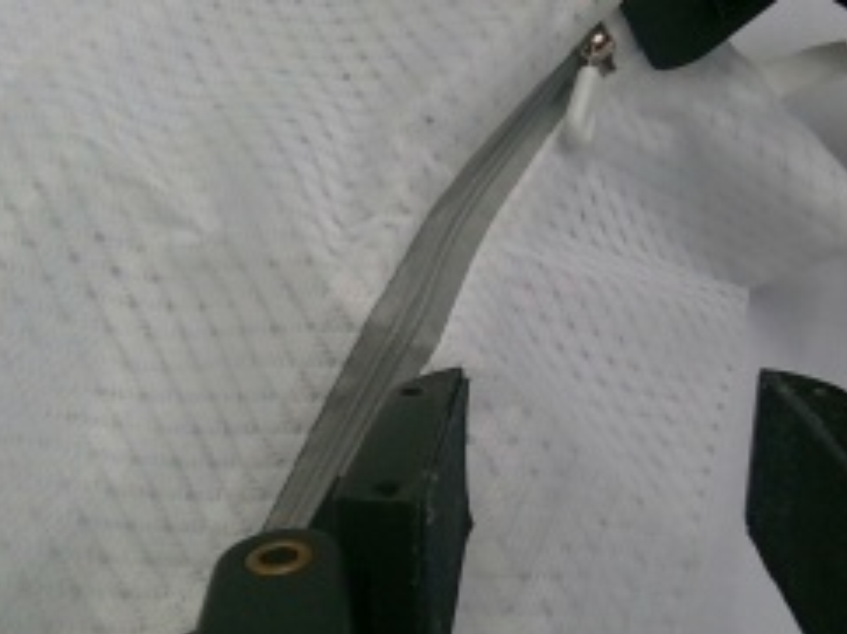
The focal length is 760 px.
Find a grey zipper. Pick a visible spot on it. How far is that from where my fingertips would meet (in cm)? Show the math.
Where the fingertips would meet: pixel (603, 434), depth ≈ 11.2 cm
Grey zipper: pixel (393, 348), depth ≈ 17.1 cm
Ahead = object depth − fingertip depth = 17.1 − 11.2 = 5.9 cm
Right of the fingertips ≈ -4.2 cm
Down from the fingertips ≈ -1.8 cm
Straight-line distance = √(ahead² + right² + down²) = √(5.9² + (-4.2)² + (-1.8)²) = 7.5 cm
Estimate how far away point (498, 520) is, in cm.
17.1
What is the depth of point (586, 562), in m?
0.17
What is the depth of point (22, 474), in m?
0.14
